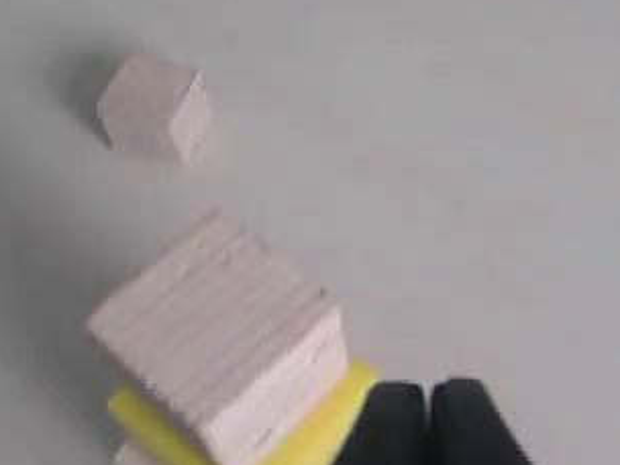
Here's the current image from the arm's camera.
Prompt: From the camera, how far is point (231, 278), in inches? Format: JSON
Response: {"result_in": 11.2}

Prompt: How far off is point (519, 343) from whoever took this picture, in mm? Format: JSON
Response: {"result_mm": 470}

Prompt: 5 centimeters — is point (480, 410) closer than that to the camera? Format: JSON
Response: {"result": false}

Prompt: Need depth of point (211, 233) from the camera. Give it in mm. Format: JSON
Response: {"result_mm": 293}

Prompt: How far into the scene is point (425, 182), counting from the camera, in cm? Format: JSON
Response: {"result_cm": 52.2}

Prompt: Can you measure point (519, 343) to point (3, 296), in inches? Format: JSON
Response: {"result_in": 9.9}

